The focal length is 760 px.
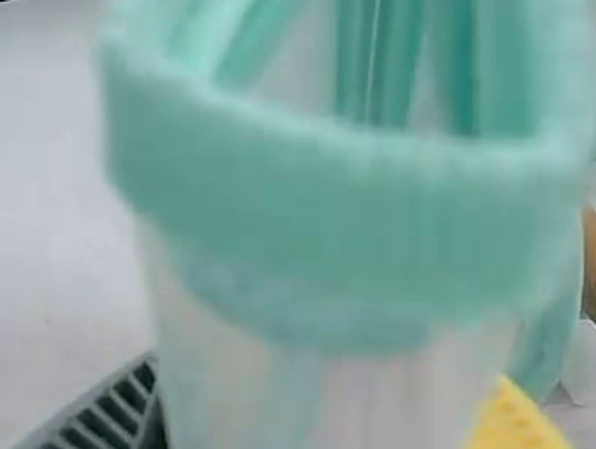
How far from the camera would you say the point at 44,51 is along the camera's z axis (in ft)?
1.347

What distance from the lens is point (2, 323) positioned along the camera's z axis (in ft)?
0.947

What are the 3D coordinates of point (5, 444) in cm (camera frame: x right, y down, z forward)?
(-9.9, 7.4, 25.5)

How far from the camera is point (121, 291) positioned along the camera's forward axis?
11.74 inches

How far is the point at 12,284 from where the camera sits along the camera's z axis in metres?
0.301

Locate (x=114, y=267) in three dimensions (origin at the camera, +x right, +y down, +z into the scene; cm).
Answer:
(-7.4, 1.8, 30.7)

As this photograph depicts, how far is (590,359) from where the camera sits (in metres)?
0.275

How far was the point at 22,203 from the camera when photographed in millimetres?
332

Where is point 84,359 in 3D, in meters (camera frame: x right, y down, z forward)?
(-0.078, 0.050, 0.277)

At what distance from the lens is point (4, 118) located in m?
0.373

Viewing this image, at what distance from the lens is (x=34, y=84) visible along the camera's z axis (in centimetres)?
39.1

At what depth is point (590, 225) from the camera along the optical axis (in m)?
0.310

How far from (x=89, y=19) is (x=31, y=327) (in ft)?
0.697
